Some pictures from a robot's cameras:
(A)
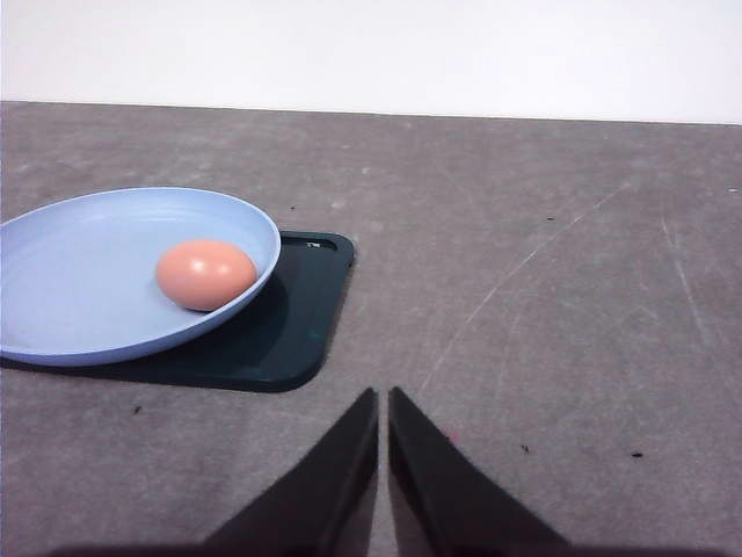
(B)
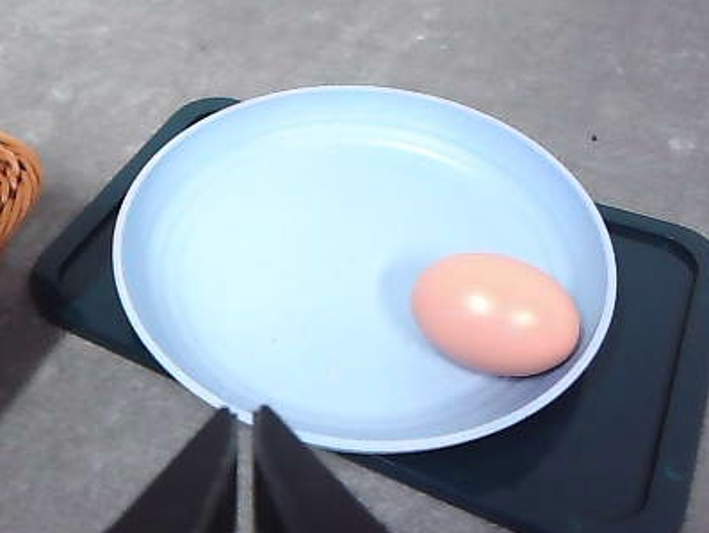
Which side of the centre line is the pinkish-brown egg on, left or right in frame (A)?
Left
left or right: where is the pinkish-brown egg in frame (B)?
Right
